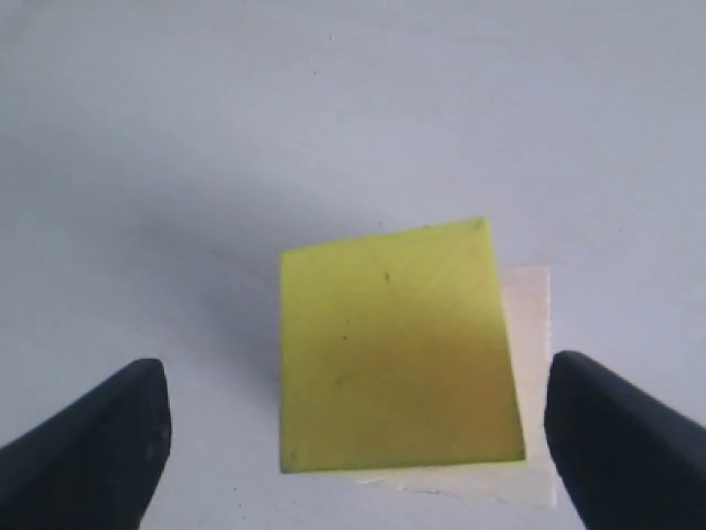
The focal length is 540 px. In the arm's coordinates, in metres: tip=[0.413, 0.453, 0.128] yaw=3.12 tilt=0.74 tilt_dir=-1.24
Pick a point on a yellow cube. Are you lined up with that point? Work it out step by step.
Yellow cube: pixel (398, 380)
Going straight down, the gripper lands at: (381, 402)
Error right in the image ≈ 0.004 m
Error up in the image ≈ 0.005 m
Image right, in the arm's axes = (cos(yaw), sin(yaw)) = (cos(3.12), sin(3.12)) = (-1.000, 0.022)
Image up, in the arm's axes = (-sin(yaw), cos(yaw)) = (-0.022, -1.000)
Move = error right × image right + error up × image up = 0.004 × (-1.000, 0.022) + 0.005 × (-0.022, -1.000) = (-0.004, -0.005) m
Target = tip + move = (0.413, 0.453) + (-0.004, -0.005) = (0.409, 0.448) m
Distance to move = √((-0.004)² + (-0.005)²) = 0.006 m
Lined up (within 0.02 m)? 0.006 < 0.02, so yes
